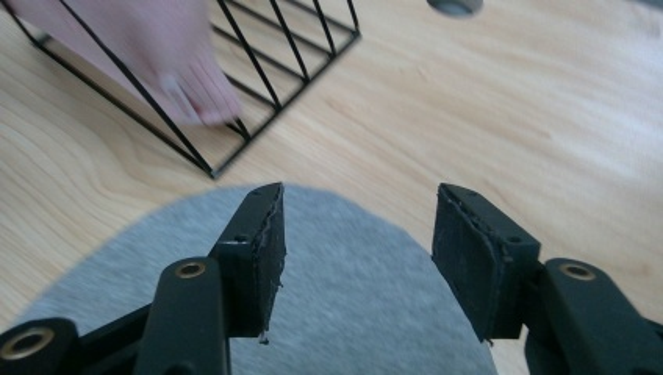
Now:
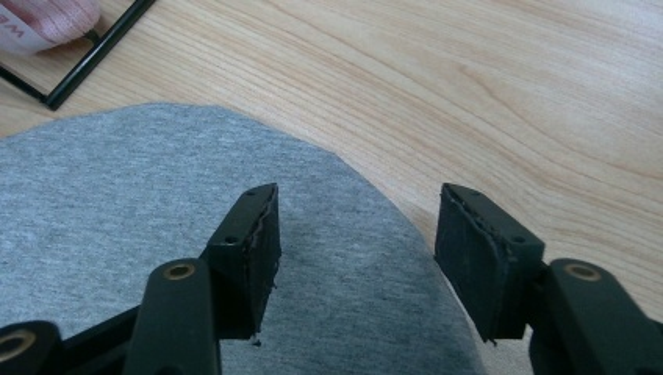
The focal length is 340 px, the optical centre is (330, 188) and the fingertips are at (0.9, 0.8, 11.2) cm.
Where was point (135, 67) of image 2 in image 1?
[269, 157]
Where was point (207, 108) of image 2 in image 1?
[320, 190]
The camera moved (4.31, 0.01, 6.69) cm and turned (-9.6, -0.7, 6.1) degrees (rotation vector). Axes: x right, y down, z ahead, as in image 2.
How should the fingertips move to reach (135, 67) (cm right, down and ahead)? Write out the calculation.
Same point in image 1: (269, 157)
Lens distortion: small
With the camera's turn undone = (269, 157) rotated by (9.6, 0.7, -6.1) degrees = (266, 105)
Parallax in x = 266 − 135 = 131 px
Pixels from centre = 266 − 330 = -64 px
Depth = (focal length × move right − pixels from centre × move ahead) / parallax = (340 × 4.31 − (-64) × 6.69) / 131 = (1465.4 − (-428.16)) / 131 = 1893.56 / 131 = 14.5 cm
Right of the camera = (x − centre x) × depth / focal length = (135 − 330) × 14.5 / 340 = -8.3 cm
Down from the camera = (y − centre y) × depth / focal length = (67 − 188) × 14.5 / 340 = -5.2 cm
From the fingertips = (right, down, depth) − fingertips = (-8.3, -5.2, 14.5) − (0.9, 0.8, 11.2) = (-9.2, -6.0, 3.3) cm
If I closed now, would that point be between the fingertips? no
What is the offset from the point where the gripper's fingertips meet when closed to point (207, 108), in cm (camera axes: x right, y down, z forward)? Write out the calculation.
Same point in image 1: (320, 190)
Lens distortion: small
With the camera's turn undone = (320, 190) rotated by (9.6, 0.7, -6.1) degrees = (321, 134)
Parallax in x = 321 − 207 = 114 px
Pixels from centre = 321 − 330 = -9 px
Depth = (focal length × move right − pixels from centre × move ahead) / parallax = (340 × 4.31 − (-9) × 6.69) / 114 = (1465.4 − (-60.21)) / 114 = 1525.61 / 114 = 13.4 cm
Right of the camera = (x − centre x) × depth / focal length = (207 − 330) × 13.4 / 340 = -4.8 cm
Down from the camera = (y − centre y) × depth / focal length = (108 − 188) × 13.4 / 340 = -3.2 cm
From the fingertips = (right, down, depth) − fingertips = (-4.8, -3.2, 13.4) − (0.9, 0.8, 11.2) = (-5.7, -4.0, 2.2) cm
If I closed now, would that point be between the fingertips? no
